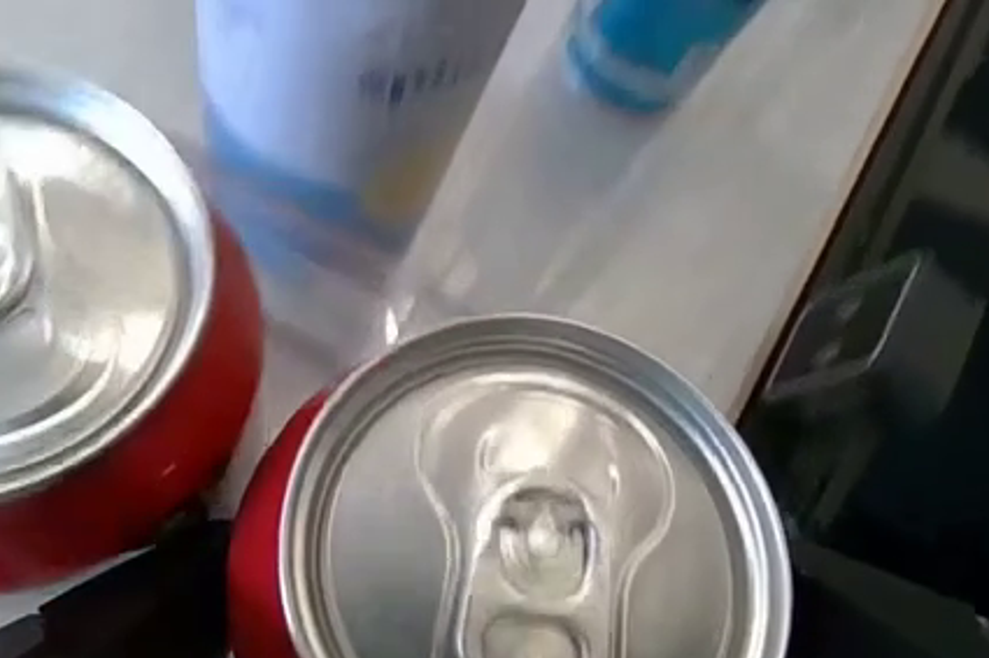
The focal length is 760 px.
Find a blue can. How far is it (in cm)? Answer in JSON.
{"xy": [645, 45], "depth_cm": 24.0}
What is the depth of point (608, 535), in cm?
7.8
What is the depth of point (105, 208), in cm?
9.1
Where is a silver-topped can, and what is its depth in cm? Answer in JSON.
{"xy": [513, 556], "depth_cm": 7.7}
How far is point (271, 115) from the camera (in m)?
0.157
